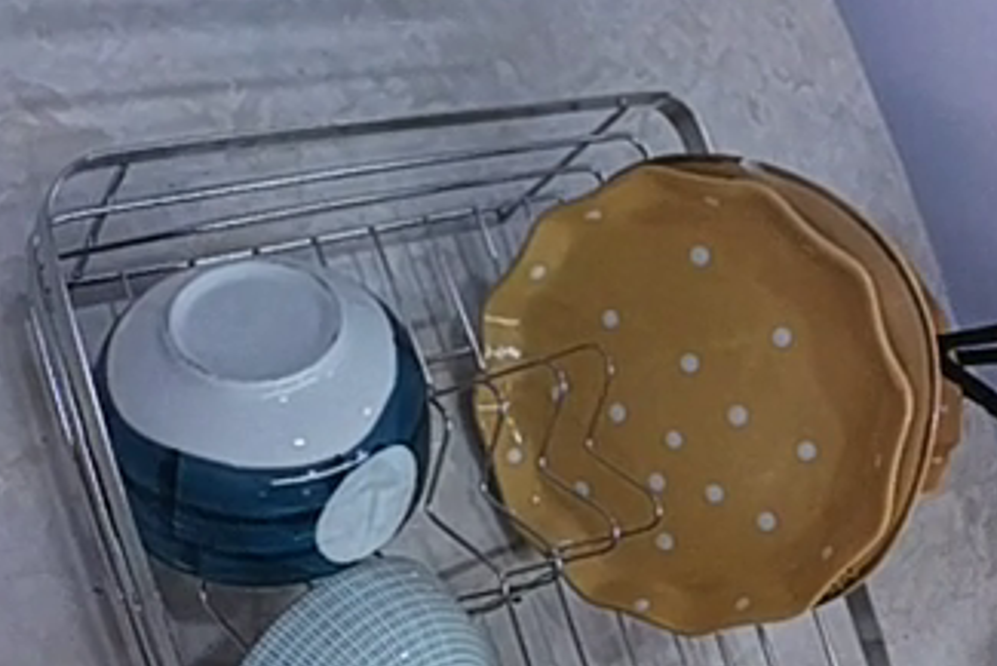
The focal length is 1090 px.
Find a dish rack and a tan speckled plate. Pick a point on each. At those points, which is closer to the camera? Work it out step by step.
Dish rack: pixel (421, 210), depth ≈ 52.3 cm
Tan speckled plate: pixel (734, 474), depth ≈ 42.9 cm
Compare the depths: 42.9 < 52.3
Closer: tan speckled plate
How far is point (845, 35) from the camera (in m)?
0.87
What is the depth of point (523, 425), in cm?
47.9
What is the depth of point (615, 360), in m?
0.46
